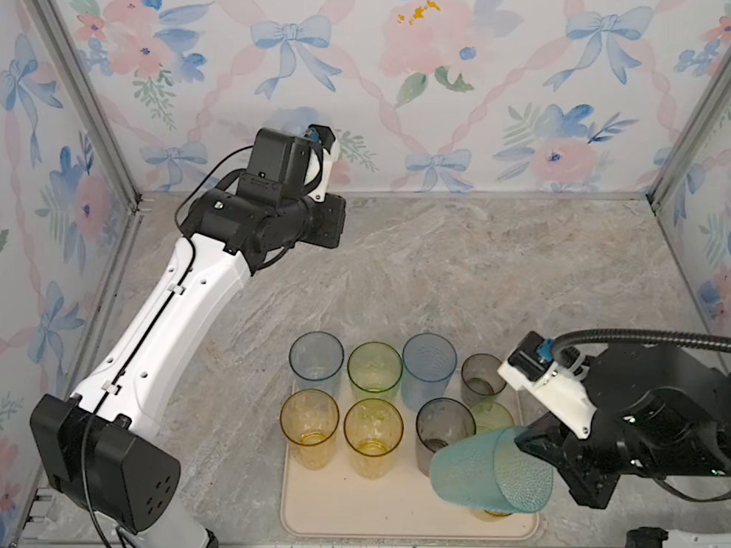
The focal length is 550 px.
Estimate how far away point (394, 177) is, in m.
1.257
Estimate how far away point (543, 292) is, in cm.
108.5
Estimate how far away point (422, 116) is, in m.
1.131
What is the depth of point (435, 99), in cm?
110.4
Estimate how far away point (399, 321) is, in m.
1.043
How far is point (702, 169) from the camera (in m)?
1.136
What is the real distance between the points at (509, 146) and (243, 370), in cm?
72.2
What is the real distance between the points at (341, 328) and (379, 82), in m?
0.483
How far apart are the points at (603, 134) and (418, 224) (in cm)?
43.5
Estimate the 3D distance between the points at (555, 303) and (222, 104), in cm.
76.6
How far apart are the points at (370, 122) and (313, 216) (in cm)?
53.7
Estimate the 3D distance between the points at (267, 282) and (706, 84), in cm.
94.4
